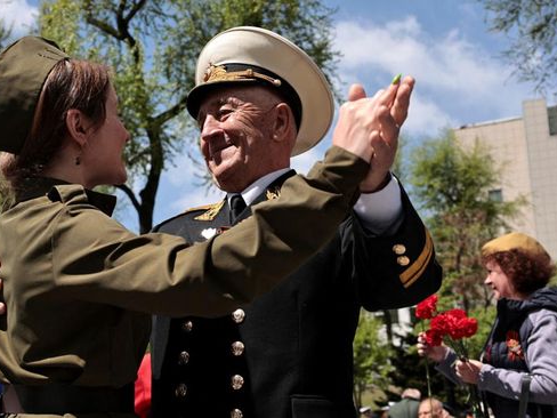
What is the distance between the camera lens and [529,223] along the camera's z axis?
57357 mm

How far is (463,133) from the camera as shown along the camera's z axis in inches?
2304

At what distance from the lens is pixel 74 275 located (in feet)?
5.62

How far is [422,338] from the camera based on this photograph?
189 inches

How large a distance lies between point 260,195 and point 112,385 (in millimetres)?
1001

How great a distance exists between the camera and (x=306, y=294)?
2411mm

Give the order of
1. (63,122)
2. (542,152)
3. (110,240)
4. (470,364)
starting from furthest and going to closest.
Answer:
1. (542,152)
2. (470,364)
3. (63,122)
4. (110,240)

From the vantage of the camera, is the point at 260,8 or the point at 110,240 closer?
the point at 110,240

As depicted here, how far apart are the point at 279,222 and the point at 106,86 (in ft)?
2.77

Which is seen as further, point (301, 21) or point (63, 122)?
point (301, 21)

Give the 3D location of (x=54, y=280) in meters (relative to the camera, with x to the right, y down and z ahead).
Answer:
(-0.52, 0.17, 1.76)

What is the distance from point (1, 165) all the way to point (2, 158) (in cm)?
5

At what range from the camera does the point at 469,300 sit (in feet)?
117

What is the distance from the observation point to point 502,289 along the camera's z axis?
4.90 meters

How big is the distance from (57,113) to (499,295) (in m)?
3.61

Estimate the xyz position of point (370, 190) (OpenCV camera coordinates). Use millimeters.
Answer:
(244, -50, 2048)

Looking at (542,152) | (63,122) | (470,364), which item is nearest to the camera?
(63,122)

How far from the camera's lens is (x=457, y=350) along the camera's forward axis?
15.1ft

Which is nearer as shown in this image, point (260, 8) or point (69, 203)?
point (69, 203)

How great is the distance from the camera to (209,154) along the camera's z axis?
2.84 meters

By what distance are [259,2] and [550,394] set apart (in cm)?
1598

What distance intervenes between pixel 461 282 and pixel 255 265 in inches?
1296

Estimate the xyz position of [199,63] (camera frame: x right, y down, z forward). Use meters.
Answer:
(-0.33, -0.60, 3.15)
